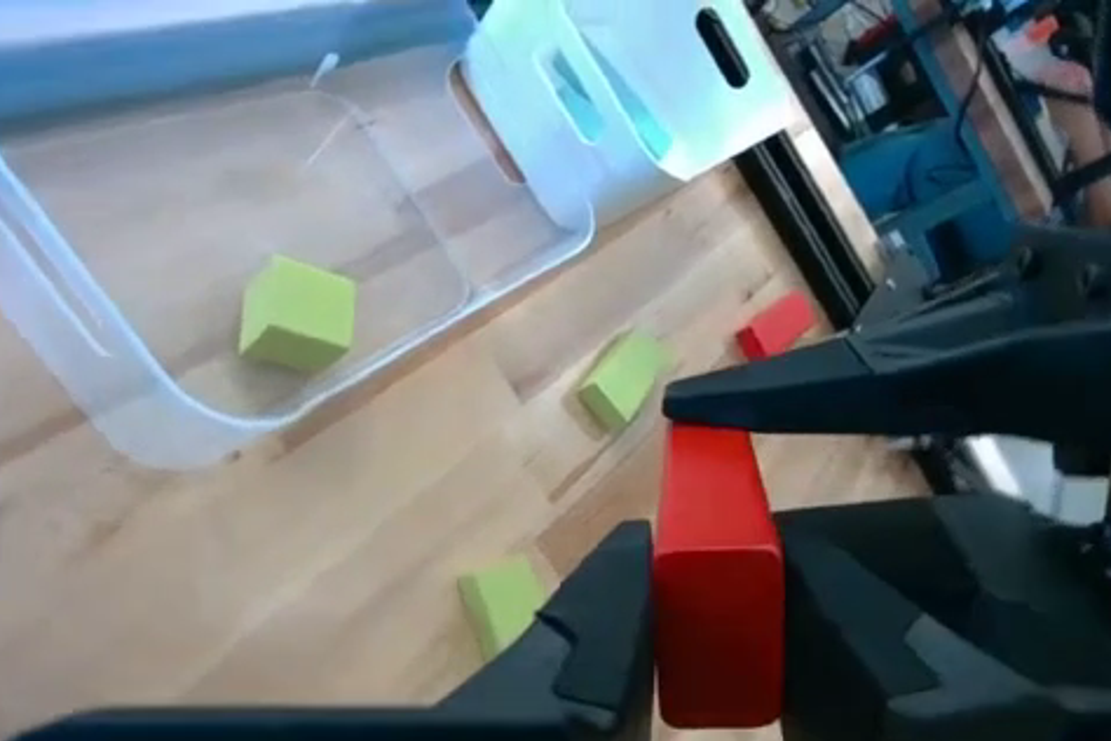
Imagine looking back at the camera from the far side of the scene. Would the yellow-green block at pixel (298, 296) be on your right or left compared to the red block at pixel (716, 570)?
Right.

Tallying items from right to left across the image, does the red block at pixel (716, 570) get tallied before the yellow-green block at pixel (298, 296)?
Yes.

If I tell someone to run a cable straight from the camera to one object, which needs less cable, the red block at pixel (716, 570) or the yellow-green block at pixel (298, 296)?
The red block.

